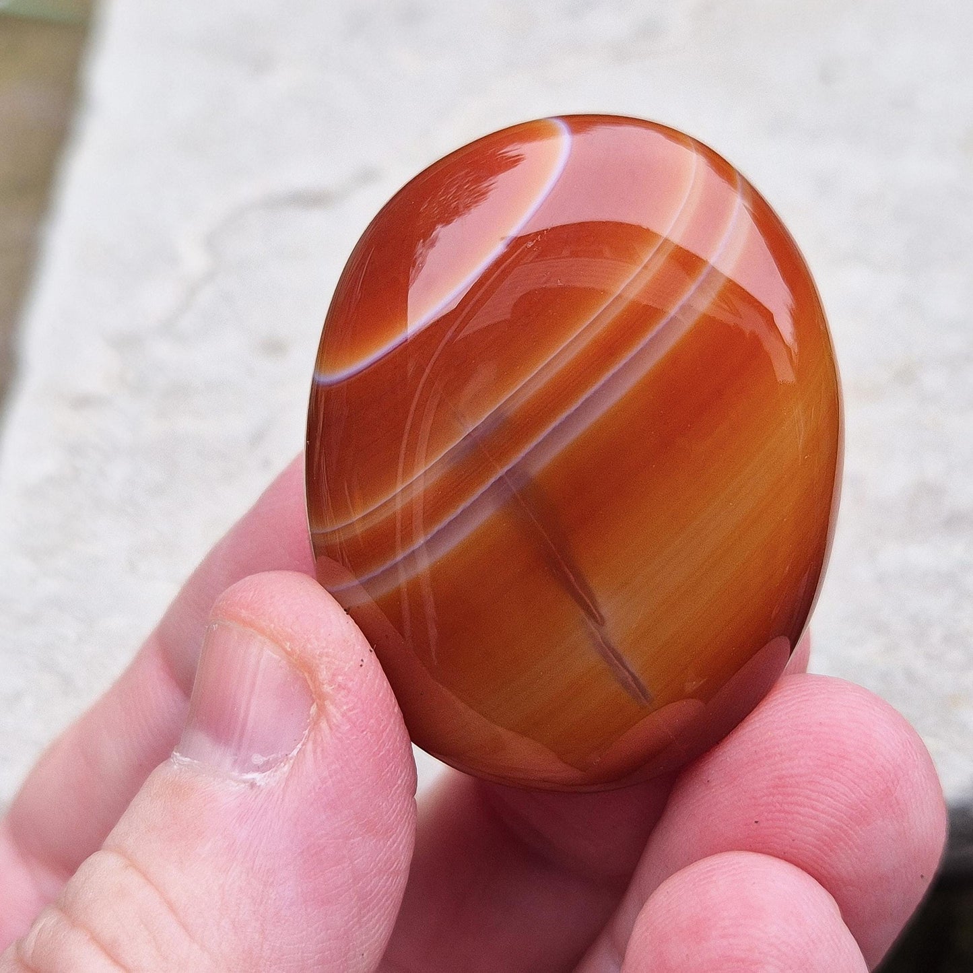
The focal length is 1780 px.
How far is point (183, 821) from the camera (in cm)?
15.6
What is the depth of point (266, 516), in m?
0.20
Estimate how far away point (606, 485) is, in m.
0.15
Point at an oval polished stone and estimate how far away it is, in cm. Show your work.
Position in the image: (574, 452)
Edge pixels: (569, 787), (579, 116)
Span in the image = sqrt((579 - 569)^2 + (787 - 116)^2) = 671 px
Real span: about 5.8 cm
Depth = focal length * real span / span in the image = 1780 * 5.8 / 671 = 15.4 cm
